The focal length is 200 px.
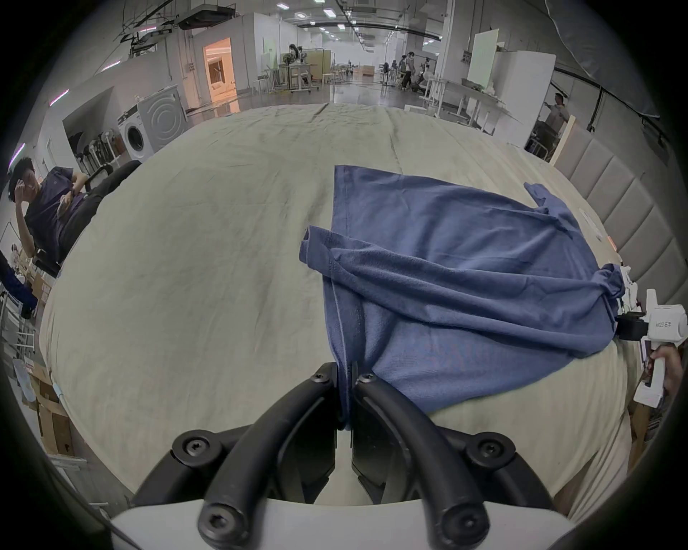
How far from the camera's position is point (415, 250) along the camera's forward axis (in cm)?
20.1

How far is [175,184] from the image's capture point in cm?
29.9

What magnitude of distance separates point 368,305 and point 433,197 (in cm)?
19.9

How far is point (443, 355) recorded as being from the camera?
5.59 inches

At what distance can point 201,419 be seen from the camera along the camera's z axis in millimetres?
111

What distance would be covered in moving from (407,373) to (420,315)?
0.158ft

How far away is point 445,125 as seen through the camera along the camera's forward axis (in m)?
0.565

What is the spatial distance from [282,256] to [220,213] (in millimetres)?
132

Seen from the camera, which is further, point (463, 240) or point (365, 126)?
point (365, 126)

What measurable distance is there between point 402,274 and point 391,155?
0.290 m

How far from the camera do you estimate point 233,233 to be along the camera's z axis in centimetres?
22.0

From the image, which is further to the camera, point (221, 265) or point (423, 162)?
point (423, 162)

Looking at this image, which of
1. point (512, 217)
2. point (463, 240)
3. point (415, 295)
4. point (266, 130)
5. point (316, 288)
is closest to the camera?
point (415, 295)

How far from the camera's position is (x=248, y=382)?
135 mm

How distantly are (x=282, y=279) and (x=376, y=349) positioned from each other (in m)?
0.106

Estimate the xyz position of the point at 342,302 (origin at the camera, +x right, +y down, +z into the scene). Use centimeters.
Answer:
(-0.1, 2.1, 16.2)

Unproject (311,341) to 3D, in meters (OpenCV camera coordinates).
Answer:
(-0.026, 0.053, 0.156)

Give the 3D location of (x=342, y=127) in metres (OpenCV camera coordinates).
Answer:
(-0.004, -0.380, 0.434)

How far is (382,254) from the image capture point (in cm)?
17.4

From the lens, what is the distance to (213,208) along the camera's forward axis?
0.247m

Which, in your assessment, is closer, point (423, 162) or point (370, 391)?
point (370, 391)

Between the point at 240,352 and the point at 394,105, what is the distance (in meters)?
4.429

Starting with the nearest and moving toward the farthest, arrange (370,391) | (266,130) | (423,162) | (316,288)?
(370,391) < (316,288) < (423,162) < (266,130)
